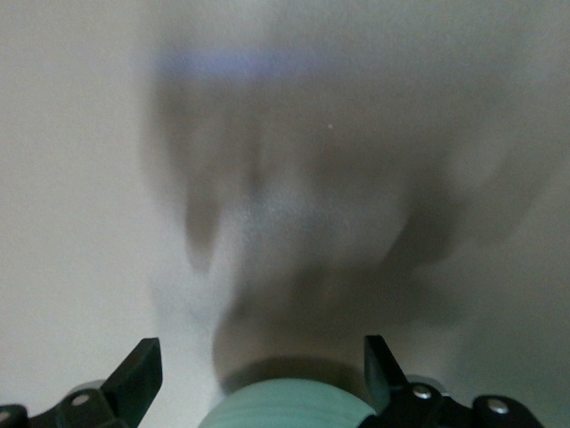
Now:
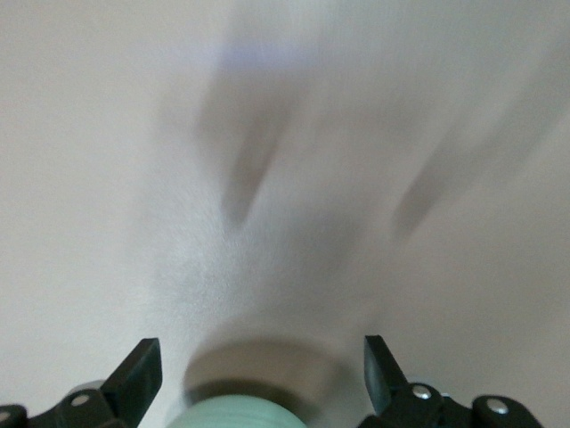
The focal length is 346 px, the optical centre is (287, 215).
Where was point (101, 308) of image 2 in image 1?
[98, 297]
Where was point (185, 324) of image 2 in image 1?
[194, 300]
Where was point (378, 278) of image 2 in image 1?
[431, 190]
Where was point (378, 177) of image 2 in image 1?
[395, 20]
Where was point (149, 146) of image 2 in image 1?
[71, 65]
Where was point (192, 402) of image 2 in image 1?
[232, 394]
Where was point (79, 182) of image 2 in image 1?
[15, 140]
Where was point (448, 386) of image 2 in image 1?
[569, 336]
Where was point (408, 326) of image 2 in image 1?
[490, 256]
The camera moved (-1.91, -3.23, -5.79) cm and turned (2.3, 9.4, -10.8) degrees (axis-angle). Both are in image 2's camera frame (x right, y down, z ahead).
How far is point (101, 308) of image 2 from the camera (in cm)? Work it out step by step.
In image 1: (98, 297)
Lens distortion: small
With the camera's turn undone = (98, 297) rotated by (-2.3, -9.4, 10.8) degrees = (-1, 275)
Shift in x = -1 − 101 = -102 px
Pixels from centre = -1 − 287 = -288 px
Depth = (focal length × move right − pixels from centre × move ahead) ÷ shift = (346 × (-1.91) − (-288) × (-5.79)) ÷ (-102) = (-660.86 − 1667.52) ÷ (-102) = -2328.38 ÷ (-102) = 22.8 cm
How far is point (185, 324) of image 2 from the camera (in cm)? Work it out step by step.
In image 1: (194, 300)
Lens distortion: small
With the camera's turn undone = (194, 300) rotated by (-2.3, -9.4, 10.8) degrees = (112, 295)
Shift in x = 112 − 185 = -73 px
Pixels from centre = 112 − 287 = -175 px
Depth = (focal length × move right − pixels from centre × move ahead) ÷ shift = (346 × (-1.91) − (-175) × (-5.79)) ÷ (-73) = (-660.86 − 1013.25) ÷ (-73) = -1674.11 ÷ (-73) = 22.9 cm
